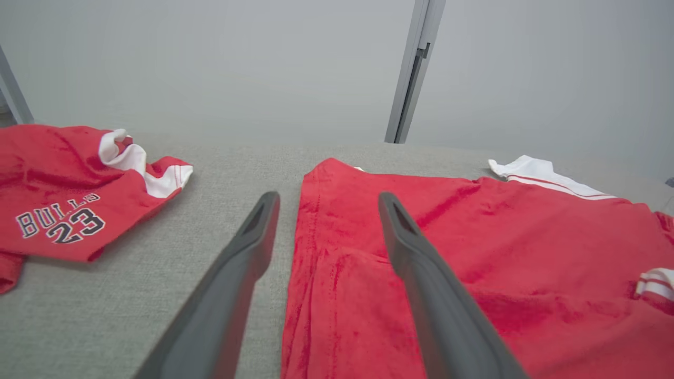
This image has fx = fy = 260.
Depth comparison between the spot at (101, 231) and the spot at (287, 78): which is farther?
It's the spot at (287, 78).
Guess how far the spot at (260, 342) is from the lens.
The spot at (260, 342) sits about 15.4 centimeters away.
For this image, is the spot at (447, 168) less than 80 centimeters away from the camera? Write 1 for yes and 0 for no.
1
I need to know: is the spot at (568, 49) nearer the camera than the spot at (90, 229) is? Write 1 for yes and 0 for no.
0
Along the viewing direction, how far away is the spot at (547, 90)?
The spot at (547, 90) sits about 68.6 centimeters away.
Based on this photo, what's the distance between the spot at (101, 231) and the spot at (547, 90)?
It comes to 95.2 centimeters.
